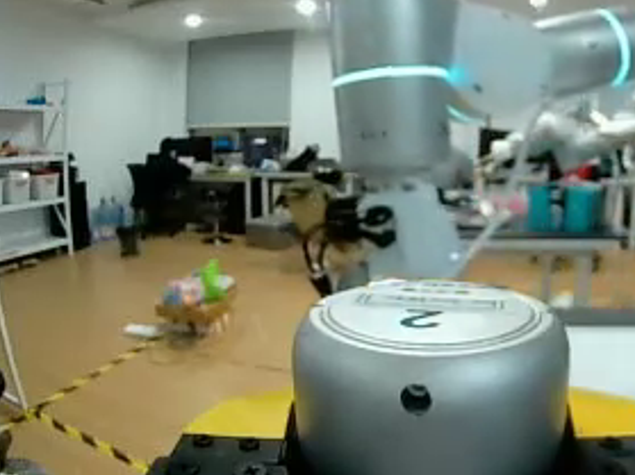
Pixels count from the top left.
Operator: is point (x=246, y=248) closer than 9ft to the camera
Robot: no
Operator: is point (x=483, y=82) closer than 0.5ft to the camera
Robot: no
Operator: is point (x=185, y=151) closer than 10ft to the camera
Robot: no
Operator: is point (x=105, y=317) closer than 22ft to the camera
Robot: yes
